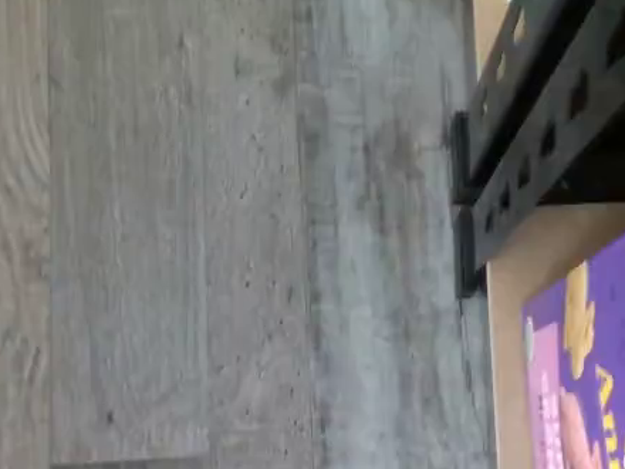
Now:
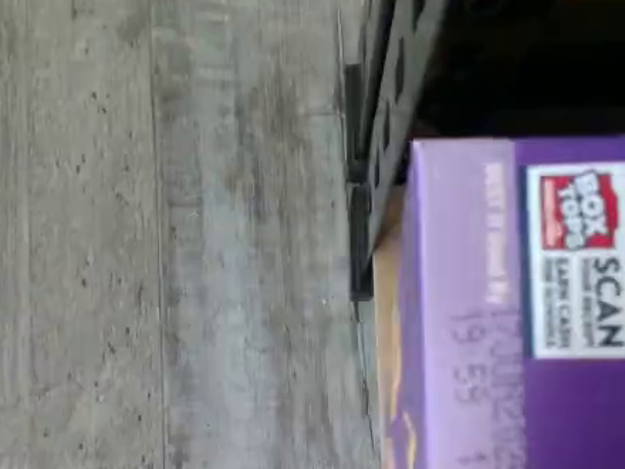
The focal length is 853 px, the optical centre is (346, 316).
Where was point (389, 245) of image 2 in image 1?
[500, 254]
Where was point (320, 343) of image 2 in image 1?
[432, 332]
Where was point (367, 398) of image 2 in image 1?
[470, 376]
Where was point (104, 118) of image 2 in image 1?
[261, 155]
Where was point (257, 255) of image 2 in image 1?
[382, 262]
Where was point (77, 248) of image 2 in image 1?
[241, 257]
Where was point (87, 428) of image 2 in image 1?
[252, 398]
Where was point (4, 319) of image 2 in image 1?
[187, 313]
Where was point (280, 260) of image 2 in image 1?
[400, 267]
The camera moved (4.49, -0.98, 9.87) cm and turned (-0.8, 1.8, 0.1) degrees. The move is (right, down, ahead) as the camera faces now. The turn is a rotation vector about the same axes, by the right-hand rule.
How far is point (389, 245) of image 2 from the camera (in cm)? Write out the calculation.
Same point in image 1: (500, 254)
Lens distortion: small
Corrected for the turn = (500, 254) rotated by (0.8, -1.8, -0.1) degrees = (473, 242)
Parallax in x = 473 - 389 = 84 px
Pixels from centre = 473 - 346 = 127 px
Depth = (focal length · move right - pixels from centre · move ahead) / parallax = (853 · 4.49 - 127 · 9.87) / 84 = (3829.97 - 1253.49) / 84 = 2576.48 / 84 = 30.7 cm
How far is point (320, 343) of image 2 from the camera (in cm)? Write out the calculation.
Same point in image 1: (432, 332)
Lens distortion: small
Corrected for the turn = (432, 332) rotated by (0.8, -1.8, -0.1) degrees = (405, 320)
Parallax in x = 405 - 320 = 85 px
Pixels from centre = 405 - 346 = 59 px
Depth = (focal length · move right - pixels from centre · move ahead) / parallax = (853 · 4.49 - 59 · 9.87) / 85 = (3829.97 - 582.33) / 85 = 3247.64 / 85 = 38.2 cm
